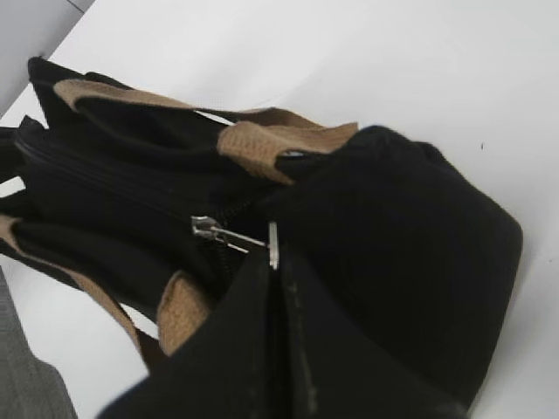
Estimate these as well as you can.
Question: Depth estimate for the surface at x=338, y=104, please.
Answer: The camera is 34.2 cm from the surface at x=338, y=104.

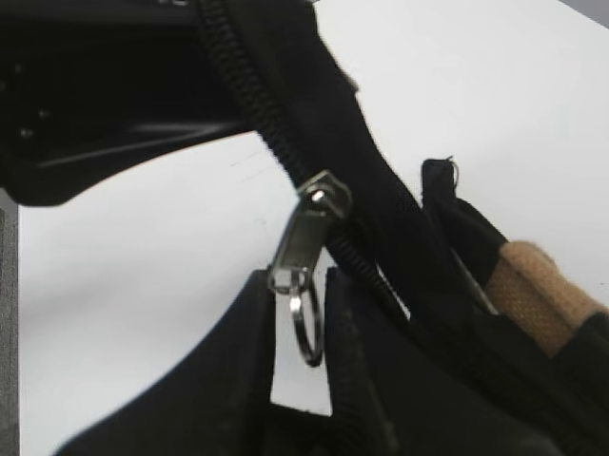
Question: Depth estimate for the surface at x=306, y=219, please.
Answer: The camera is 10.4 cm from the surface at x=306, y=219.

